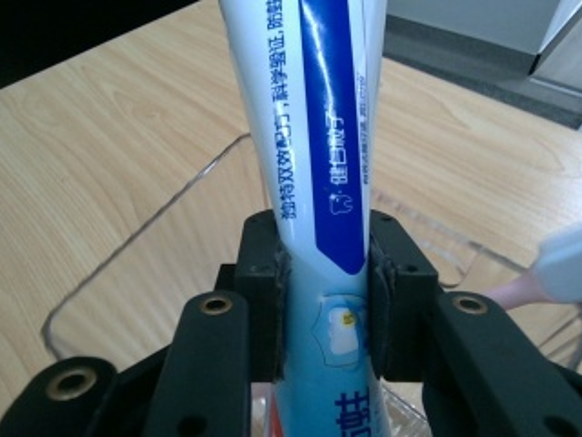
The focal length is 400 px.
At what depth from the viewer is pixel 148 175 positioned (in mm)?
296

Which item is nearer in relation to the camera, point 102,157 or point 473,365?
point 473,365

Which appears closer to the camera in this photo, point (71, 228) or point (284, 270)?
point (284, 270)

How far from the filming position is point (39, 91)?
0.384m

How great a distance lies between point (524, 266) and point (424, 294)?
0.187m

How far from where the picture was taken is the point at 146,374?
64 mm

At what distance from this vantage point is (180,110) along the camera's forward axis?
1.134ft

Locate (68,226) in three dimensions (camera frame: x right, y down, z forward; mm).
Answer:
(-154, 6, 269)

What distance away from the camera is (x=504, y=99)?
1283 millimetres

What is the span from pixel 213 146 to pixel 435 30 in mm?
1441

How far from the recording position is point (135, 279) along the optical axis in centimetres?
23.8

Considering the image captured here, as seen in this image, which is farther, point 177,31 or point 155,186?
point 177,31

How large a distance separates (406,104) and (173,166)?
19.5 centimetres

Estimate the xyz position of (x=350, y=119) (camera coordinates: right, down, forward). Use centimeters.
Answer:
(1.2, -2.0, 7.9)

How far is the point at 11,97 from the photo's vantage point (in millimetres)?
381

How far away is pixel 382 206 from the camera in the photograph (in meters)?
0.262

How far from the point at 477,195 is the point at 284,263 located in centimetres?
22.1

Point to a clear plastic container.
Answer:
[124,246]
